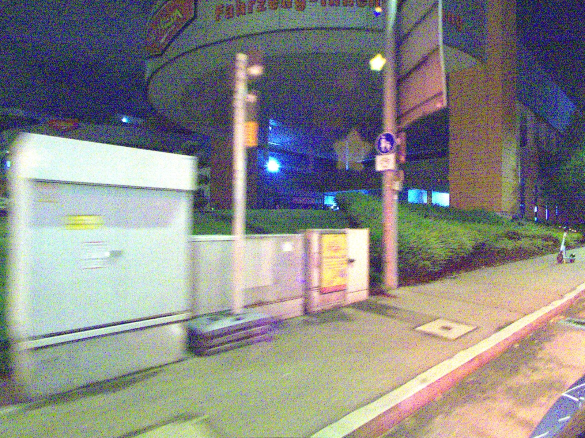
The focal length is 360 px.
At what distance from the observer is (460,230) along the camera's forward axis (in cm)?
1129

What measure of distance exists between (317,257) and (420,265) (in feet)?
11.5

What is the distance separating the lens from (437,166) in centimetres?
4049

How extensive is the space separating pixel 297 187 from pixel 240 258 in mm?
44811

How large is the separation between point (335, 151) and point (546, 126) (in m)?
25.3

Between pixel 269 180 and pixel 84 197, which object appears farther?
pixel 269 180

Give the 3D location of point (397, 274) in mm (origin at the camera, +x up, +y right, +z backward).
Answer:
(-1156, 2279, -7957)

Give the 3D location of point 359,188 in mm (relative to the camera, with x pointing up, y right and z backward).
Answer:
(1322, 3035, -16576)

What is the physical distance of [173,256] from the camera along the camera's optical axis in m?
3.38

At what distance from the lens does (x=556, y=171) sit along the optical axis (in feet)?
98.6

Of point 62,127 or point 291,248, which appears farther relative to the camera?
point 62,127

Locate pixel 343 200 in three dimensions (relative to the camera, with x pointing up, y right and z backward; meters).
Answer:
(0.74, 2.11, -15.23)

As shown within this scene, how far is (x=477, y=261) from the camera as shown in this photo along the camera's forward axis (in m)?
11.0

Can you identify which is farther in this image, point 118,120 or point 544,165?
point 544,165

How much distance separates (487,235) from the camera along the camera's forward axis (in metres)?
13.0

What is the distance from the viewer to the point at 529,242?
667 inches

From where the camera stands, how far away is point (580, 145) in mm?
27919

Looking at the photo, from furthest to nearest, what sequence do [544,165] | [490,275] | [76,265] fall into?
[544,165] > [490,275] > [76,265]

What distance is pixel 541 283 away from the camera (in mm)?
8173

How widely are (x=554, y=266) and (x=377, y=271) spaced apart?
6.76m

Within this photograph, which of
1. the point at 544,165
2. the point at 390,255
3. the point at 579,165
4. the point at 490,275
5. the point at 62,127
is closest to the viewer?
the point at 390,255

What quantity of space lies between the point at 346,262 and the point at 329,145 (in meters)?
45.2

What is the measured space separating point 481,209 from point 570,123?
15.2 meters
